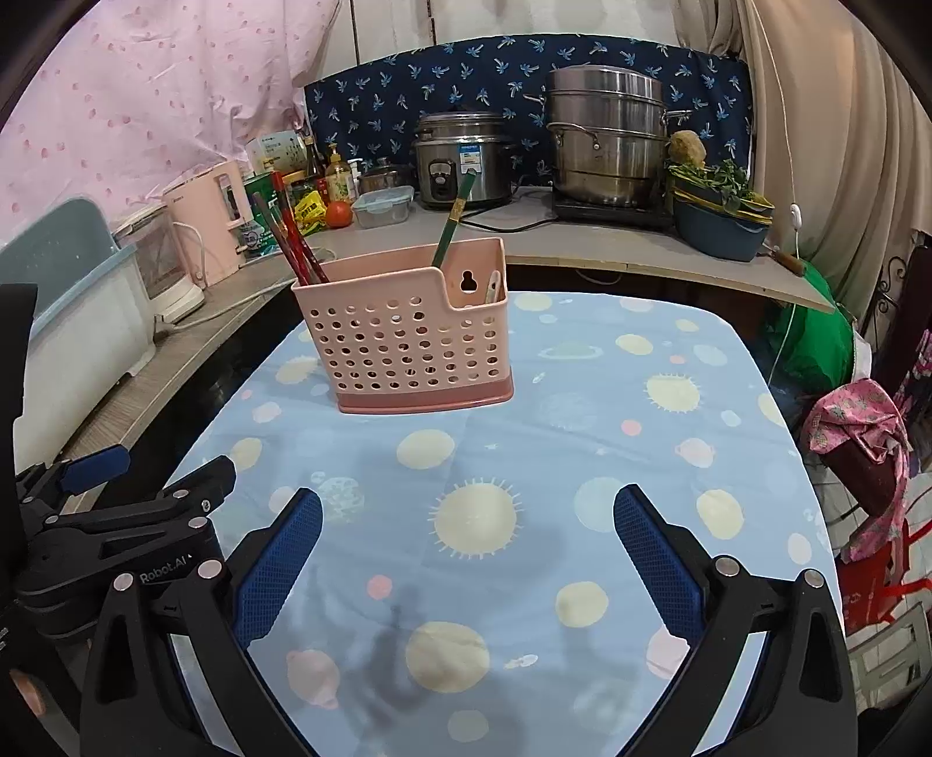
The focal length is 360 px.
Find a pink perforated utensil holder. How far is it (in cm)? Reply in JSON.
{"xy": [408, 344], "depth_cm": 30.5}
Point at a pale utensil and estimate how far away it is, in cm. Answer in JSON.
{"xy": [494, 287], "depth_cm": 32.8}
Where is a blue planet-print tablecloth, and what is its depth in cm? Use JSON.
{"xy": [554, 466], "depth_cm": 28.4}
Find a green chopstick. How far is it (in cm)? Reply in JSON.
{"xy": [455, 219], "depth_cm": 23.6}
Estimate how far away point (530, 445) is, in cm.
30.4
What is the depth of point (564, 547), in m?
0.231
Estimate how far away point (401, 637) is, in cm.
19.4
